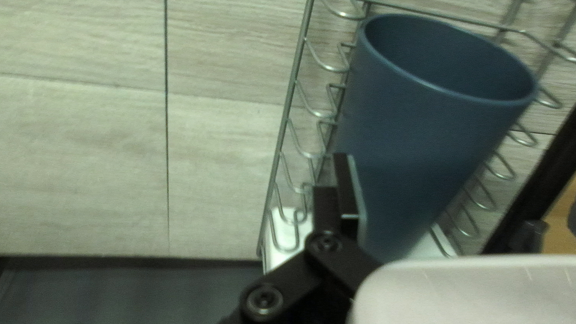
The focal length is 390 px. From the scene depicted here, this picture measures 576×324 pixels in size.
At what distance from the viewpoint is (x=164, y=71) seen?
24.7 centimetres

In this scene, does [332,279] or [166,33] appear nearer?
[332,279]

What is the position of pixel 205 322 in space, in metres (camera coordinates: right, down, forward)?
(-0.074, 0.144, 0.354)

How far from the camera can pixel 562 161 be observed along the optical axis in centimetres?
30.7

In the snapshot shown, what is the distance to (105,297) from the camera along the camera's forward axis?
372 mm

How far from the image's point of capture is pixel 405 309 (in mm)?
70

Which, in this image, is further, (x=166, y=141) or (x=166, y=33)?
(x=166, y=141)

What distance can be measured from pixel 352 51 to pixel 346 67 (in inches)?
0.42

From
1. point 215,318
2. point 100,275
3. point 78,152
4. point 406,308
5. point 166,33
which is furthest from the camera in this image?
point 100,275

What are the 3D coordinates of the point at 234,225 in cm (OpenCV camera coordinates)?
(-4.4, 5.2, 32.7)

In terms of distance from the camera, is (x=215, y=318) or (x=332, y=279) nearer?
(x=332, y=279)

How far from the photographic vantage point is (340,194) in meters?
0.119

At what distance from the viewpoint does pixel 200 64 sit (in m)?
0.246

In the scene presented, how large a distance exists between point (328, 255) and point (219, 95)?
18.0cm

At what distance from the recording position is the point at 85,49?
236 millimetres

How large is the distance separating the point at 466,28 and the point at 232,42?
14.6cm

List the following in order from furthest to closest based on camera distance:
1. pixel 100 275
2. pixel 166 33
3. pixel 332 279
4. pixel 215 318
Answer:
pixel 100 275 > pixel 215 318 > pixel 166 33 > pixel 332 279

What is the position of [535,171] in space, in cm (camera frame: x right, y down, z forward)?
(20.6, 0.8, 31.9)

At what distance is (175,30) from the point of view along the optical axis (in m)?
0.234

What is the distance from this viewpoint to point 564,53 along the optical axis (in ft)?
0.857

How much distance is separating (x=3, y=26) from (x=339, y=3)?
0.187 meters

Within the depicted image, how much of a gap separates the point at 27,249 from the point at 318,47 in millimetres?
279

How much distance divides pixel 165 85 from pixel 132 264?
0.214 meters
